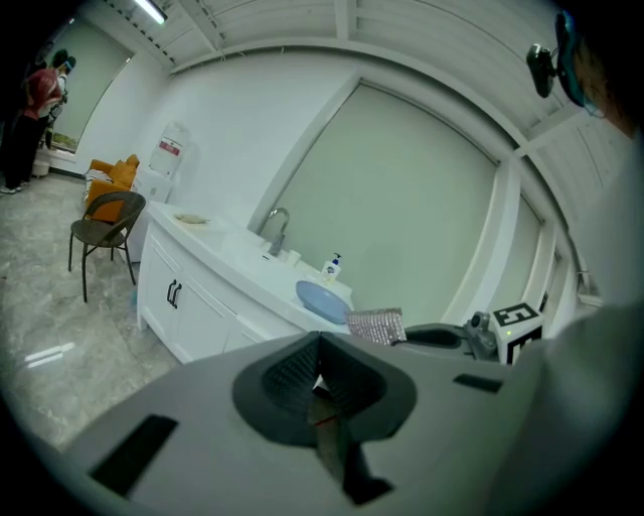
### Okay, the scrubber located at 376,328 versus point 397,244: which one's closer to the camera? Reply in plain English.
The scrubber located at 376,328 and point 397,244 differ in depth, and the closer of them is the scrubber located at 376,328.

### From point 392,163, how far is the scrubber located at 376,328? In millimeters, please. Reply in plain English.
The estimated distance from the scrubber located at 376,328 to point 392,163 is 1201 mm.

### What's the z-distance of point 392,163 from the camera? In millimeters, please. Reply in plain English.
Looking through the camera, point 392,163 is about 961 mm away.

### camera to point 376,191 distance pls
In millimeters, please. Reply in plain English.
From the lens, point 376,191 is about 979 mm away.

